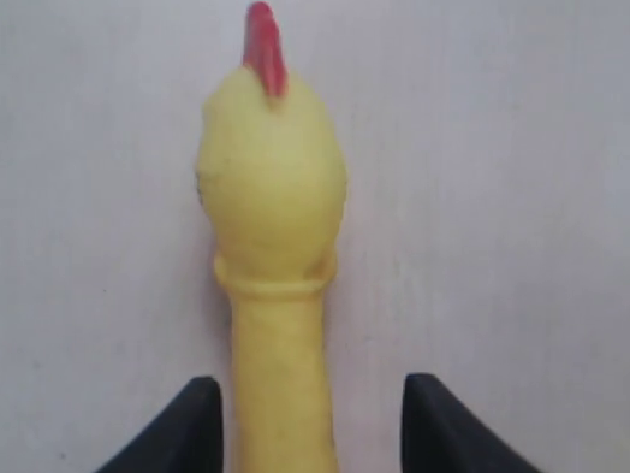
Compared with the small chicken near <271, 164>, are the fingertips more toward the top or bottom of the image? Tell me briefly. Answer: The fingertips are nearer the bottom of the image than the small chicken near <271, 164>.
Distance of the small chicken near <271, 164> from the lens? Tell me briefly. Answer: Estimated at 0.134 meters.
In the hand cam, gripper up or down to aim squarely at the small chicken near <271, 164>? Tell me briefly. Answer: Move the hand up.
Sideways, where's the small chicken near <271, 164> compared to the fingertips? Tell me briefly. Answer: Just about 0.009 meters to the left.
